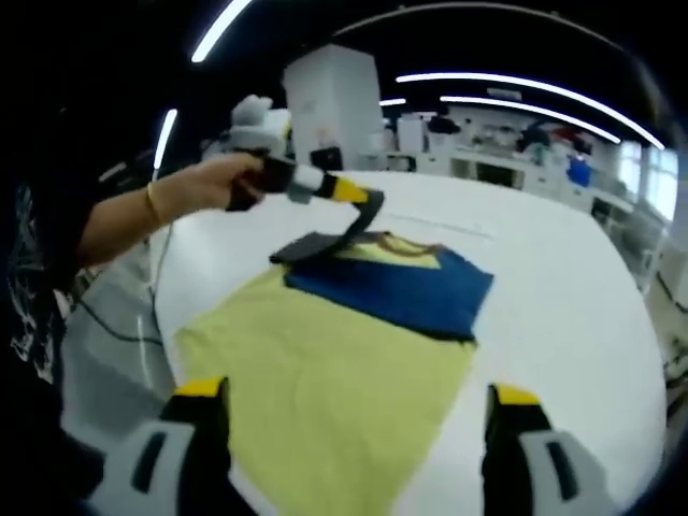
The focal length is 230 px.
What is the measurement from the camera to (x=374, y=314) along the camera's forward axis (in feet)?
0.921

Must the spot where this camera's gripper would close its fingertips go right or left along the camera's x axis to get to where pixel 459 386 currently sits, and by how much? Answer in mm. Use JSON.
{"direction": "right", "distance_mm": 92}

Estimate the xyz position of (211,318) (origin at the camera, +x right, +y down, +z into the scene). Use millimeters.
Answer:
(-229, 66, 308)

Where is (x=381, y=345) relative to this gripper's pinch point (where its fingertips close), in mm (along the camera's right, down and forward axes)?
(20, 20, 113)

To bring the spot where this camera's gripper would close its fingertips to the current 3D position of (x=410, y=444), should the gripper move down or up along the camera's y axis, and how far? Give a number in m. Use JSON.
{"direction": "down", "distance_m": 0.084}

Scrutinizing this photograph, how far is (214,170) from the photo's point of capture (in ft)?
0.593

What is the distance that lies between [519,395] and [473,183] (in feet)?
3.375

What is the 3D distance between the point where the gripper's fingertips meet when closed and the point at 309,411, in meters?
0.104

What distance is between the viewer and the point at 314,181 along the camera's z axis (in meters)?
0.212

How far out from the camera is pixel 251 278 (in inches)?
15.45

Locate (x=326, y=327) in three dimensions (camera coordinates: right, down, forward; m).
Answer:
(-0.033, 0.062, 0.274)

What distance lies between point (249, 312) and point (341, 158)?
109.15 inches

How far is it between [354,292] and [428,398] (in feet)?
0.590

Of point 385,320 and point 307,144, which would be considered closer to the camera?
point 385,320

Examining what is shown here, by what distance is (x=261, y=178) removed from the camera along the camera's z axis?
0.690 ft

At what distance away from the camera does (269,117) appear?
197mm

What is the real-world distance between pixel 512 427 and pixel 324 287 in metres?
0.304

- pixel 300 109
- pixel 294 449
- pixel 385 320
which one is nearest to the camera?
pixel 294 449

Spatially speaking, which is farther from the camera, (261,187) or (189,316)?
(189,316)

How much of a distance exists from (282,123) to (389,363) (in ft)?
0.966

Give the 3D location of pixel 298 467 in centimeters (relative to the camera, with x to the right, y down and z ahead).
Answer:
(-4.6, 15.9, 13.6)

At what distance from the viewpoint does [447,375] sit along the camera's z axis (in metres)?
0.195

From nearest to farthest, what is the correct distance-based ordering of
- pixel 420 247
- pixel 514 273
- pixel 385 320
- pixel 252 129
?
pixel 252 129
pixel 385 320
pixel 514 273
pixel 420 247

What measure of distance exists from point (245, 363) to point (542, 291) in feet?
1.432

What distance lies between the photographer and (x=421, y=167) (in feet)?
7.123

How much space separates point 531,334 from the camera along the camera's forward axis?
209 millimetres
